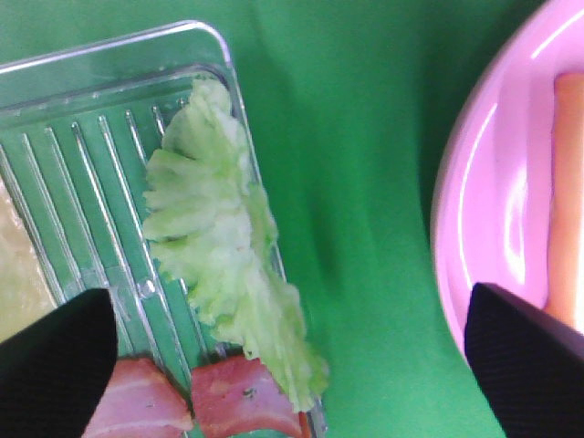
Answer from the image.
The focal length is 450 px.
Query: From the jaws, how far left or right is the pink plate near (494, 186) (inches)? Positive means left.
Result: -3.2
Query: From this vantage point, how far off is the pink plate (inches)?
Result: 7.1
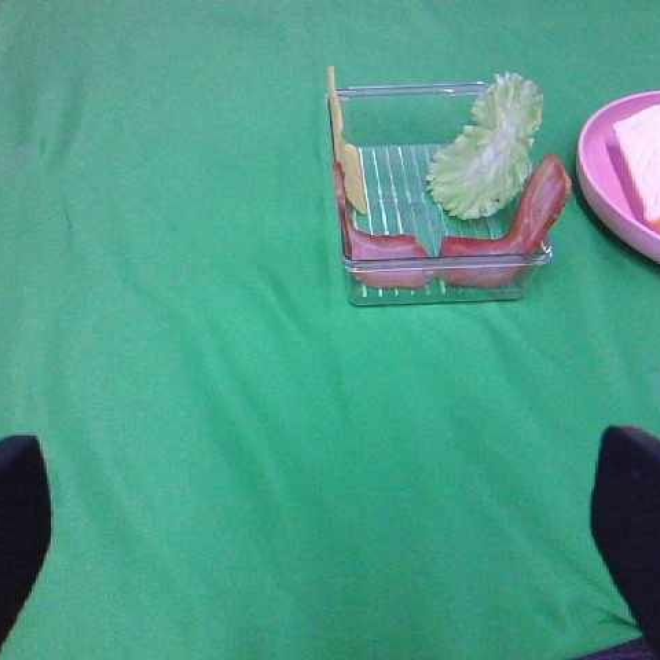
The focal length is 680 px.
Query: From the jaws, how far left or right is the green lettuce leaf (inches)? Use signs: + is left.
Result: -4.8
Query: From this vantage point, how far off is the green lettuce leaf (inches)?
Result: 19.8
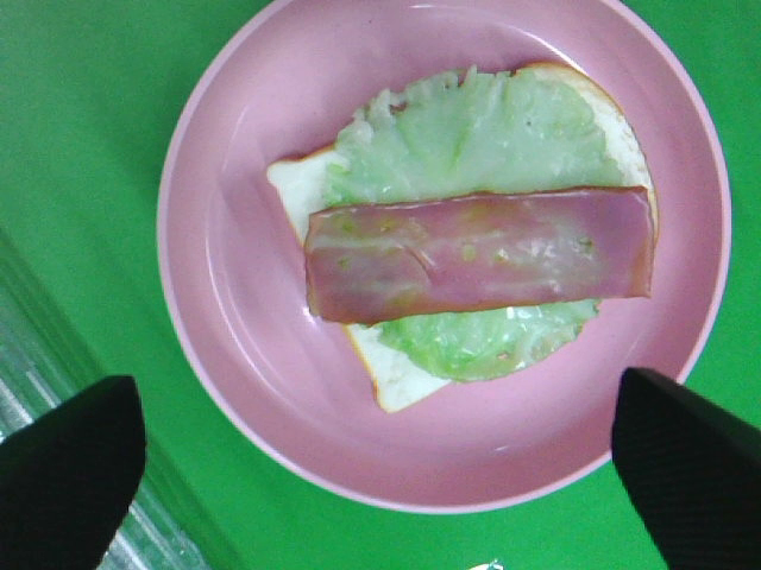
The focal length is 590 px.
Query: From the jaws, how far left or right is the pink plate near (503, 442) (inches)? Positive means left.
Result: -2.1
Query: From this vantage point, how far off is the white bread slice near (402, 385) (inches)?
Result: 9.0
